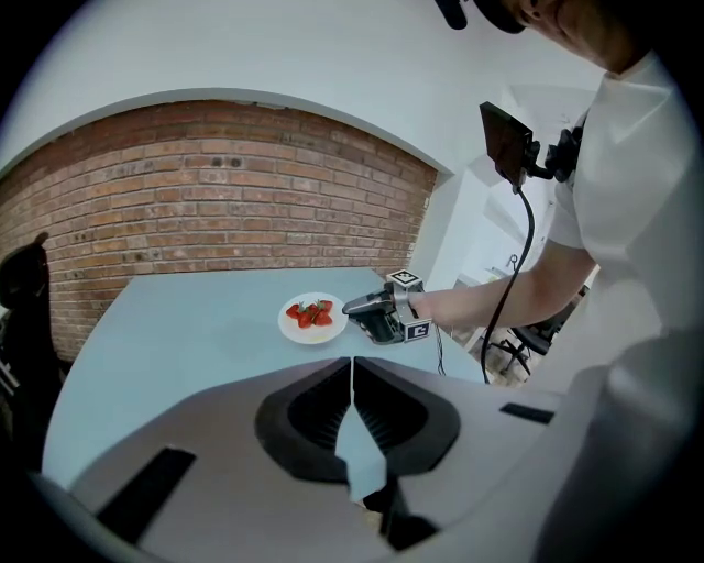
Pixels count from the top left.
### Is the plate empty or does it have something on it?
It has something on it

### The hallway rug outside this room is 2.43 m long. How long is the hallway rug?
2.43 m

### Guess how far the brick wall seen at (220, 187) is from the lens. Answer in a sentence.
The distance between the lens and the brick wall seen at (220, 187) is 48.2 cm.

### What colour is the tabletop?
Pale blue

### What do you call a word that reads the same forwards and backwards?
It is called a palindrome.

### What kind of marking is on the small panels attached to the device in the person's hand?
Black and white square marker patterns

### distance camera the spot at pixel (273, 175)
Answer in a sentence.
The distance between the lens and the spot at pixel (273, 175) is 55.4 cm.

